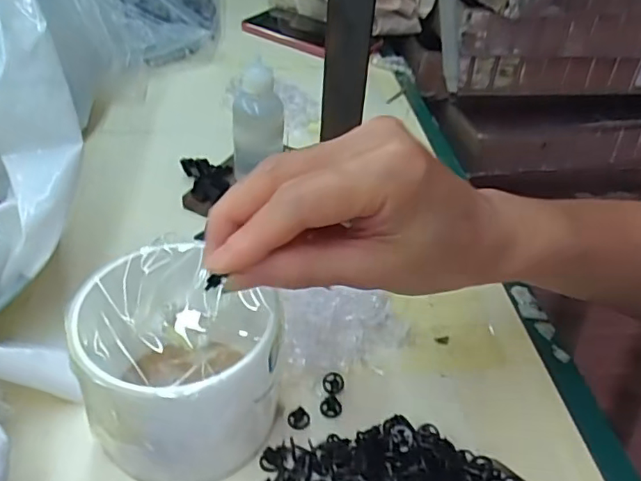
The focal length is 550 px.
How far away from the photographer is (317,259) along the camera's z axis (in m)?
0.210

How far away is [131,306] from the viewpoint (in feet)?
0.758

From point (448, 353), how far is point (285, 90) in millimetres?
312

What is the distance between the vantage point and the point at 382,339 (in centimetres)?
31.4

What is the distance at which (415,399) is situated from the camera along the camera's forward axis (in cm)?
28.9

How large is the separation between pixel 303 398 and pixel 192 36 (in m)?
0.441

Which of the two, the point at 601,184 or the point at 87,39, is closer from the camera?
the point at 87,39

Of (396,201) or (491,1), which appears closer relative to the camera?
(396,201)

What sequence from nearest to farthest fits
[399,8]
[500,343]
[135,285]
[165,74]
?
[135,285] → [500,343] → [165,74] → [399,8]

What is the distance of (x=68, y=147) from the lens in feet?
0.891

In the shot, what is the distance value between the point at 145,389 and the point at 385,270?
0.328ft

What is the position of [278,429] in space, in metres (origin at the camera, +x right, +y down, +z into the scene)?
(-0.021, 0.092, 0.266)

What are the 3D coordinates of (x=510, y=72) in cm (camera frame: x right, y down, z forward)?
(21.7, -19.2, 64.1)

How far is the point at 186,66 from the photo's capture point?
56.9 cm

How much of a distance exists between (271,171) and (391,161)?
1.77 inches

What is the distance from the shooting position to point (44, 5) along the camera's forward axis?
1.464 ft

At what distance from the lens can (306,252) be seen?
0.209 meters

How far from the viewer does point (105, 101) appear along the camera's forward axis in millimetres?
492

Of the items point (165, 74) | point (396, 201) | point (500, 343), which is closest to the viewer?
point (396, 201)

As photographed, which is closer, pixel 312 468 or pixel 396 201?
pixel 396 201

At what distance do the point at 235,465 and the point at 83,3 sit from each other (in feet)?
1.381

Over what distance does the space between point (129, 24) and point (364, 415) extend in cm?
46.0

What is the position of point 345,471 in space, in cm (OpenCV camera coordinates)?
(1.1, 10.3, 24.7)
